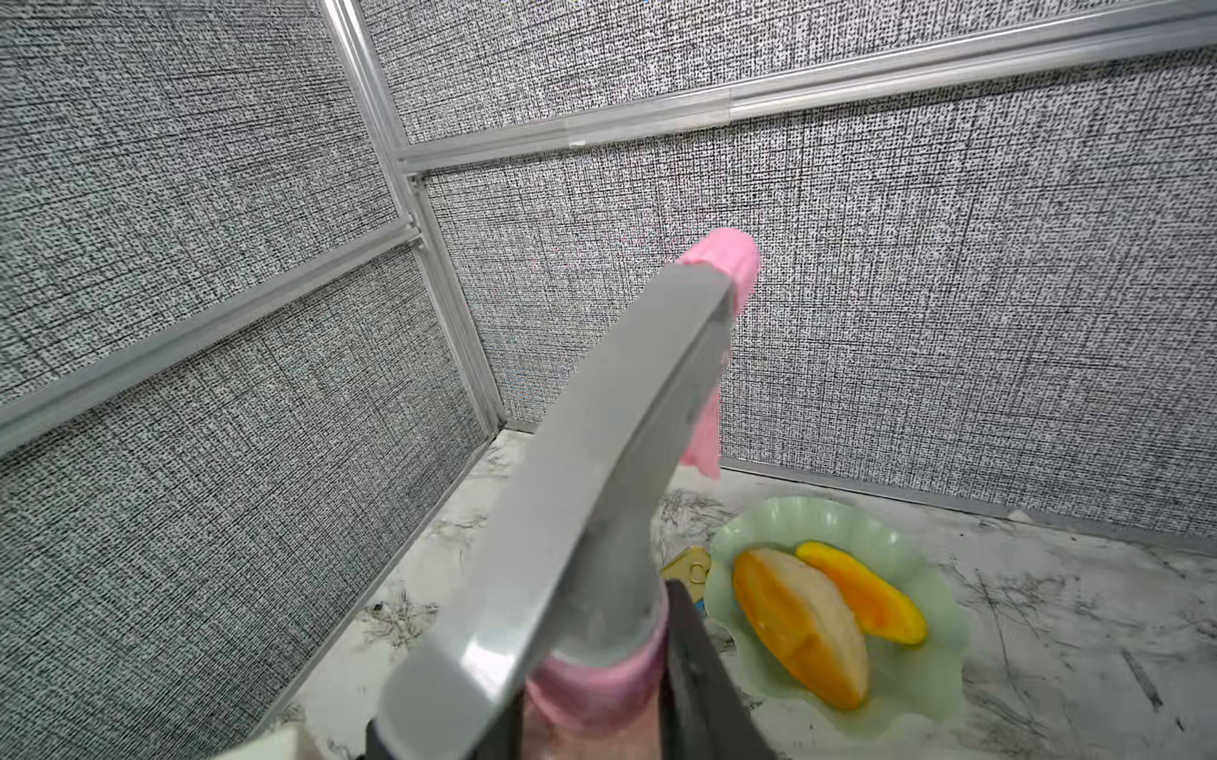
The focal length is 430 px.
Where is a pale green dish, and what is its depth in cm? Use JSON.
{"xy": [914, 674], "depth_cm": 38.7}
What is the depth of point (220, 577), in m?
0.495
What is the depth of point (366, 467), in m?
0.650
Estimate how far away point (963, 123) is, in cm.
36.8
